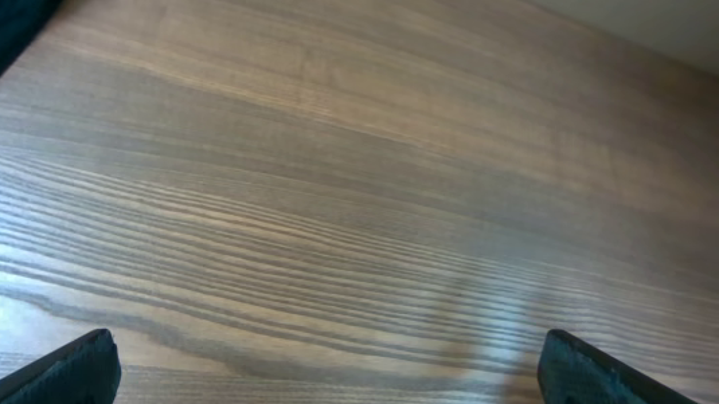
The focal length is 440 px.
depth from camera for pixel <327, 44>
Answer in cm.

Its depth is about 53.7 cm.

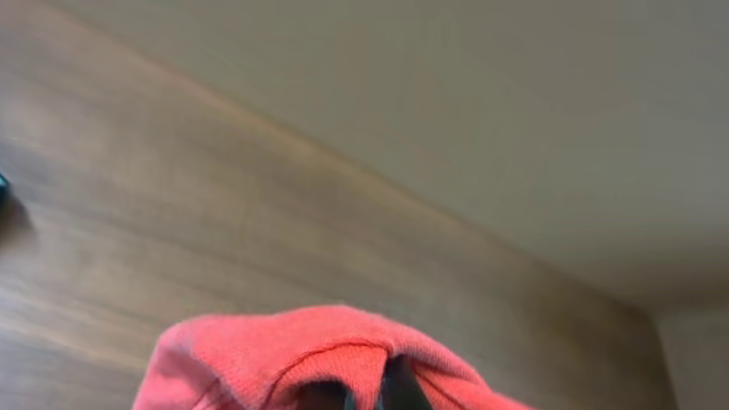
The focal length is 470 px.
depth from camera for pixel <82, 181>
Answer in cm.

Its depth is about 51.6 cm.

